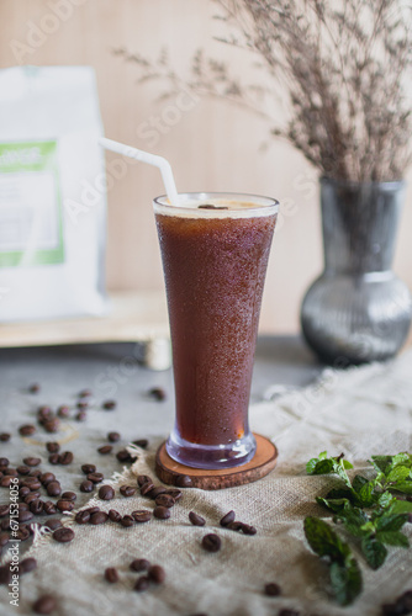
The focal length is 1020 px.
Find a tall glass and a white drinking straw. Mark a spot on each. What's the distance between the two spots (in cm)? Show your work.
Tall glass: pixel (214, 318), depth ≈ 64.1 cm
White drinking straw: pixel (149, 162), depth ≈ 64.1 cm
Difference in the image plane ≈ 10.7 cm
Depth difference = 64.1 − 64.1 = 0.0 cm
Distance = √(difference in the image plane² + depth difference²) = √(10.7² + 0.0²) = 10.7 cm
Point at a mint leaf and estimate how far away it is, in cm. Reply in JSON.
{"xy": [346, 580], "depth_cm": 54.5}
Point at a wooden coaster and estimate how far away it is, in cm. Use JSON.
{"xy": [222, 474], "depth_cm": 64.6}
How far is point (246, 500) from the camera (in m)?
0.632
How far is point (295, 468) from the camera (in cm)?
67.0
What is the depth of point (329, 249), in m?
0.854
